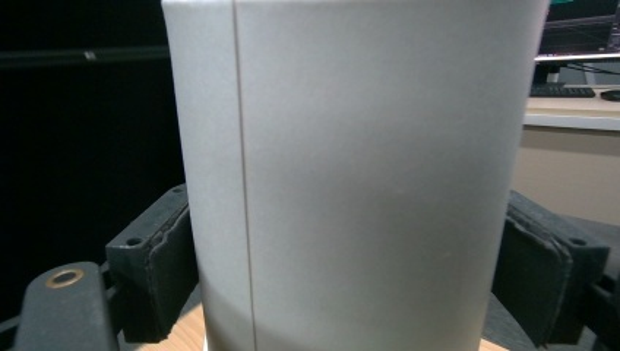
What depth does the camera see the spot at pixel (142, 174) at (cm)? 126.6 centimeters
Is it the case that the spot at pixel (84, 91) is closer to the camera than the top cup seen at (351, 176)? nope
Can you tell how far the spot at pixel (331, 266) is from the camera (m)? 0.055 meters
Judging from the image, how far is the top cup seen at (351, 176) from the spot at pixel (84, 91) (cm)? 126.6 centimeters
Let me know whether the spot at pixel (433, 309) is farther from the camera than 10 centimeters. nope
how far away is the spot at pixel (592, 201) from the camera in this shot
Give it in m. 1.141 meters
